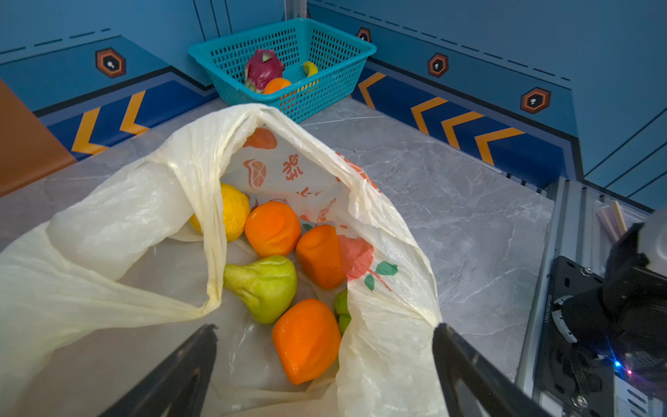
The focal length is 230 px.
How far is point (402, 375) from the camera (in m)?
0.167
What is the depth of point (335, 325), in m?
0.249
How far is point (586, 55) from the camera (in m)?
0.378
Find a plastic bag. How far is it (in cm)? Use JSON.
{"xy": [126, 216], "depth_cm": 15.9}
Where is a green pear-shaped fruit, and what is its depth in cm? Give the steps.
Pixel: (266, 285)
Endpoints: (238, 296), (297, 285)
Size in pixels = √((297 − 238)² + (296 − 285)²) = 60 px
Real size ≈ 6.4 cm
Depth = focal length × real size ÷ size in pixels = 230 × 6.4 ÷ 60 = 24.5 cm
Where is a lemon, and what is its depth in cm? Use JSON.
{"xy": [236, 209], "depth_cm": 31.5}
